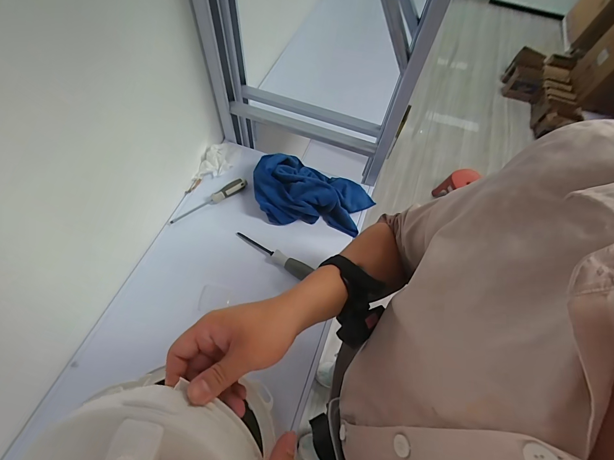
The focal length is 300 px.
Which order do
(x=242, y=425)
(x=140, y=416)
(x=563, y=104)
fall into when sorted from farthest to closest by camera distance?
(x=563, y=104)
(x=242, y=425)
(x=140, y=416)

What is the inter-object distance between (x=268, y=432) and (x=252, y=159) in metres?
0.626

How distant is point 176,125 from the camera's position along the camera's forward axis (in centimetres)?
70.1

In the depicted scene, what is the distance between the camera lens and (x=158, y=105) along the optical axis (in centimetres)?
65.4

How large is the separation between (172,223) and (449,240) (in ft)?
1.878

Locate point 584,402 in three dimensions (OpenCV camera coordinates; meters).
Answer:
(0.141, 0.088, 0.152)

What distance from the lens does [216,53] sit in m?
0.602

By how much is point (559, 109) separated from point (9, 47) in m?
2.875

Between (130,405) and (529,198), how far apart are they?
34.5 cm

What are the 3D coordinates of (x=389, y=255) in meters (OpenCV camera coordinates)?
(0.109, 0.034, 0.397)

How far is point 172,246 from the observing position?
640 mm

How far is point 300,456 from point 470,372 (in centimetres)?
137.5

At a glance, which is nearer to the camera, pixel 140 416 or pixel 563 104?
pixel 140 416

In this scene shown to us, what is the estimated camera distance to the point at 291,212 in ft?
2.111

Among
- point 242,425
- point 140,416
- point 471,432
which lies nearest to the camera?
point 471,432

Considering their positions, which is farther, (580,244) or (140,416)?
(140,416)

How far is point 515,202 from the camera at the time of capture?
0.775ft

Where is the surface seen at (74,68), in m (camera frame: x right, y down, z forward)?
(-0.435, -0.303, 0.562)

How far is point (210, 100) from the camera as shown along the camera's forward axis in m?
0.697

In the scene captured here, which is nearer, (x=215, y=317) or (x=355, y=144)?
(x=215, y=317)

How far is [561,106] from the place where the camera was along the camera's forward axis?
2158 mm

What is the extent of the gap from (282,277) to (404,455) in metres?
0.400

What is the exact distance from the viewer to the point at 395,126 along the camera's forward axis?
2.050 ft
